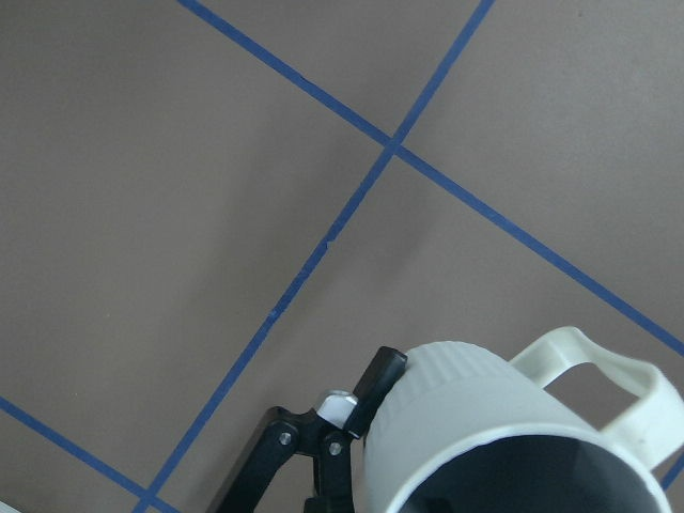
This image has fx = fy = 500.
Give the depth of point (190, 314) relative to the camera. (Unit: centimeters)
approximately 45.0 centimeters
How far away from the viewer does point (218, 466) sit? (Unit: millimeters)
approximately 461 millimeters
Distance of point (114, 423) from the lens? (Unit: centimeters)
approximately 45.7 centimeters
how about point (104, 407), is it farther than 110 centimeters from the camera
no
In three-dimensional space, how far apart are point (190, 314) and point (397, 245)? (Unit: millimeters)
approximately 197 millimeters
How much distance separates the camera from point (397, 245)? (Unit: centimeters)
approximately 44.7 centimeters
